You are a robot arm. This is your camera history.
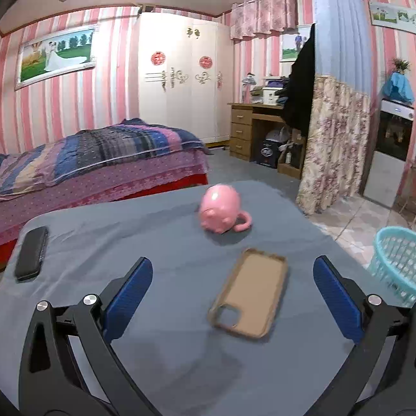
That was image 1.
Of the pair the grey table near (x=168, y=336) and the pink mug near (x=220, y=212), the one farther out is the pink mug.
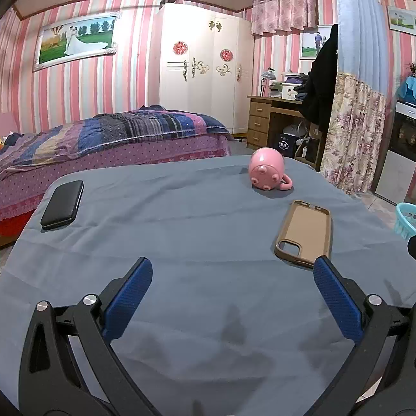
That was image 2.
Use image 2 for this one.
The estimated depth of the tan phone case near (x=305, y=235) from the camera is 28.2cm.
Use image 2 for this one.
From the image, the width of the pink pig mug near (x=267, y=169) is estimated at 7.8cm.
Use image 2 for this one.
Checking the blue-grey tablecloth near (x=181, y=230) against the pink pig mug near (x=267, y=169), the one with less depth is the blue-grey tablecloth.
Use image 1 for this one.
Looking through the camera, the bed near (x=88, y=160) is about 90.3cm away.
